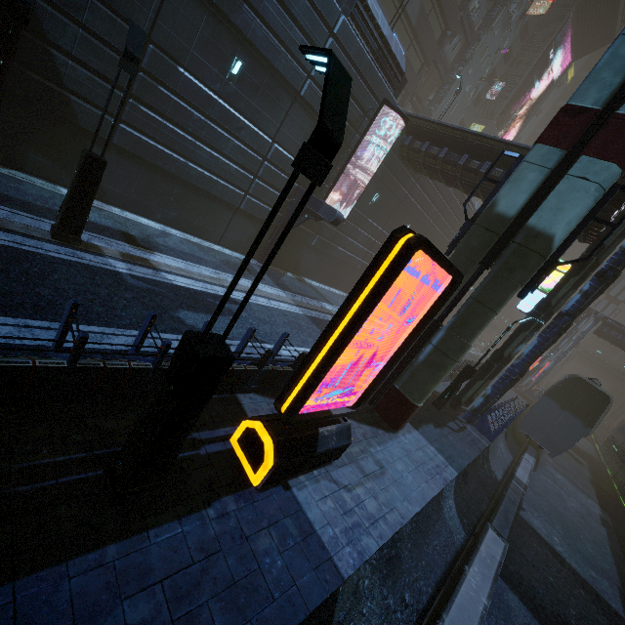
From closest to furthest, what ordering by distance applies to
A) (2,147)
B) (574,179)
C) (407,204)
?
(574,179) → (2,147) → (407,204)

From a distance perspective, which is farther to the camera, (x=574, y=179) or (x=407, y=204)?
(x=407, y=204)

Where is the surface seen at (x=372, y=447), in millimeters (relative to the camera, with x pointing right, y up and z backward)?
(1644, -3703, -8555)

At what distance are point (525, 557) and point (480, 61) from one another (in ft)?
160

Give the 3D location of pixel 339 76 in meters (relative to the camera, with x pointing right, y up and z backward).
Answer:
(0.25, 2.23, -2.96)

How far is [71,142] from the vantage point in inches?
439

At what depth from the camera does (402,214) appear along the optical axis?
25.2 metres

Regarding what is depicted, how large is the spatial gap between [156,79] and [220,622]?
49.5 feet

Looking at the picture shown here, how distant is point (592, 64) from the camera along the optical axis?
62.8 metres

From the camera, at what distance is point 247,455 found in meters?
5.44

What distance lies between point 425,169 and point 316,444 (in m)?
19.4

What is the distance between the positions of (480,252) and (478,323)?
2.08 m

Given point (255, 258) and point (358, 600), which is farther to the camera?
point (255, 258)

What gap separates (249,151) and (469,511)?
55.9ft

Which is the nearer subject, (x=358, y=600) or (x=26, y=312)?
(x=358, y=600)

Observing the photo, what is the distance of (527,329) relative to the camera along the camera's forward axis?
14.2 meters

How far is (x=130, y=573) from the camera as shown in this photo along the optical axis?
3.52 meters

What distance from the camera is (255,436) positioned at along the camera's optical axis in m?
5.44

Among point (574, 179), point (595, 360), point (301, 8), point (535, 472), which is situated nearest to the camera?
point (574, 179)

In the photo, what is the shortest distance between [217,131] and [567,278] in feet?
54.2

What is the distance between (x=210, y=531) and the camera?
14.3 ft

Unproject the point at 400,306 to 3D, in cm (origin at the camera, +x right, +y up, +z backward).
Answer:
(989, 71, -3497)

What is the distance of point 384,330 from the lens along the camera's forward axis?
22.7 m
